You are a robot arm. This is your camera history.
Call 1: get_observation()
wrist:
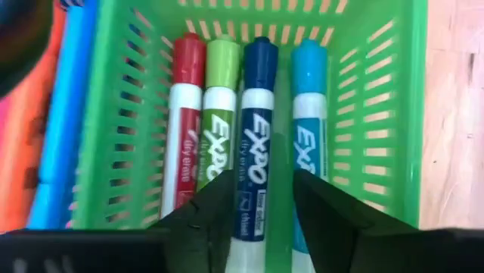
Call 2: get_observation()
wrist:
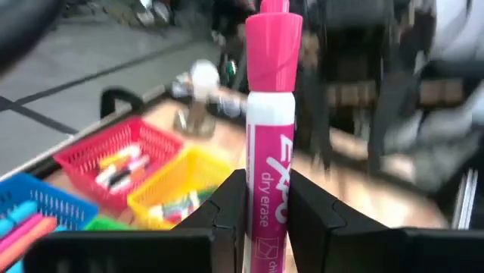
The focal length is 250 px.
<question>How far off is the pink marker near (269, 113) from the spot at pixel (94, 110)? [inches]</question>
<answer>86.8</answer>
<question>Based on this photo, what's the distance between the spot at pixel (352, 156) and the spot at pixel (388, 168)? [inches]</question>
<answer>5.1</answer>
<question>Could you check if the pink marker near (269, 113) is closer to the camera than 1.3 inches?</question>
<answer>No.</answer>
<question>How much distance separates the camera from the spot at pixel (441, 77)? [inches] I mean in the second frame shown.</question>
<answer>7.8</answer>
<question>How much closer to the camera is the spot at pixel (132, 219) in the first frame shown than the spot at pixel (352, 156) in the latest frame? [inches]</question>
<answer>19.7</answer>
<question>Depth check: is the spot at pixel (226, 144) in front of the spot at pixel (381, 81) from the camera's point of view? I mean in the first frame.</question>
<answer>No.</answer>
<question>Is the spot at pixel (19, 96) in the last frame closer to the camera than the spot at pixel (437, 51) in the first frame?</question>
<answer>No.</answer>
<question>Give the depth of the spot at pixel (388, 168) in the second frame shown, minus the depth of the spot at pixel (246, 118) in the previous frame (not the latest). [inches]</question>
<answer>21.0</answer>
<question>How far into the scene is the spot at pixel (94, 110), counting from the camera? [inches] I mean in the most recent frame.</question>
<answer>75.6</answer>
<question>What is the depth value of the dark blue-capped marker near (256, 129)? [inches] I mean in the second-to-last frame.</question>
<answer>4.6</answer>
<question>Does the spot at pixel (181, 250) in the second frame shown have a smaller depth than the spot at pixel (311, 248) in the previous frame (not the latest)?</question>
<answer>Yes.</answer>
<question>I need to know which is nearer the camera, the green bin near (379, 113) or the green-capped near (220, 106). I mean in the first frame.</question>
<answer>green bin</answer>
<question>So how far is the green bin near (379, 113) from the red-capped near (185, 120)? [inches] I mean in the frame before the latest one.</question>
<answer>3.3</answer>
